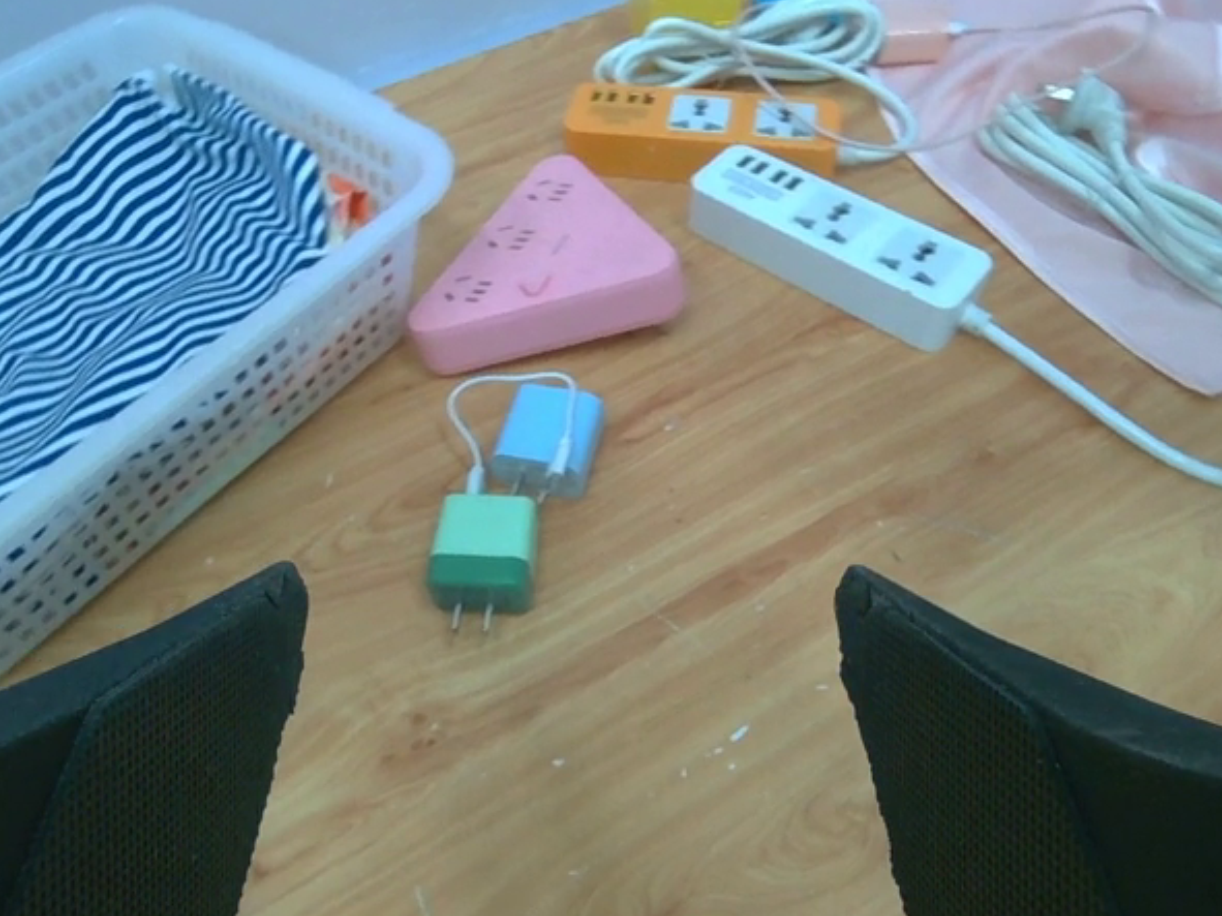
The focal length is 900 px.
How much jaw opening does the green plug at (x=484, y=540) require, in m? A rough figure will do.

0.04 meters

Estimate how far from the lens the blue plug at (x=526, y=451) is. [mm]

392 millimeters

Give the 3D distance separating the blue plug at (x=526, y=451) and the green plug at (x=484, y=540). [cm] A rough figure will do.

5 centimeters

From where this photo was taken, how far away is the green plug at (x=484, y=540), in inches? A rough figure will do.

14 inches

